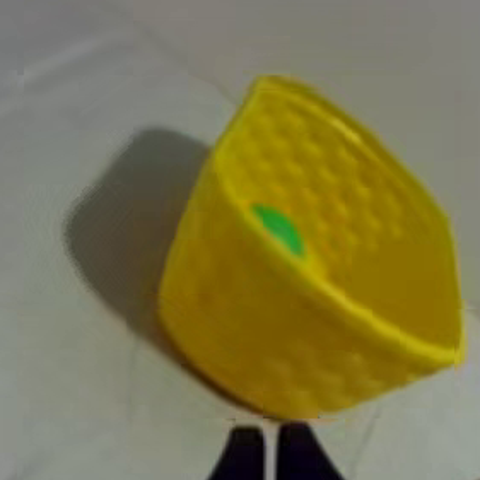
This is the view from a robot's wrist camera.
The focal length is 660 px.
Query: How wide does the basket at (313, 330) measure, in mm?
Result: I'd estimate 175 millimetres.
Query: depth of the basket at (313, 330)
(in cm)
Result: Roughly 34.2 centimetres from the viewpoint.
